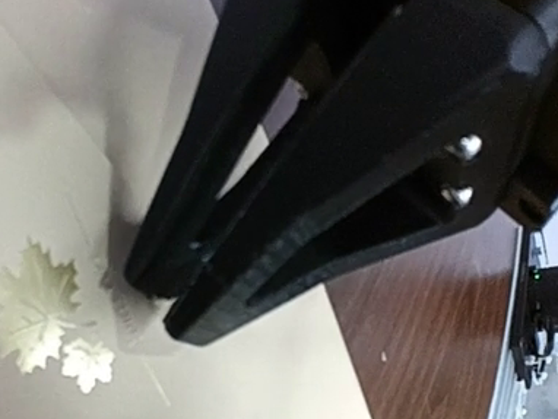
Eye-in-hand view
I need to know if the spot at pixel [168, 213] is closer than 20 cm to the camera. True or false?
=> true
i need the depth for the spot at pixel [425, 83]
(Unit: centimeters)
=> roughly 6.7 cm
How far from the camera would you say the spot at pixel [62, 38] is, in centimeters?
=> roughly 9.9 cm
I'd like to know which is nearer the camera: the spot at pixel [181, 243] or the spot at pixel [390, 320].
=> the spot at pixel [181, 243]
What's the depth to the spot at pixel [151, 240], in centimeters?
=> roughly 9.2 cm
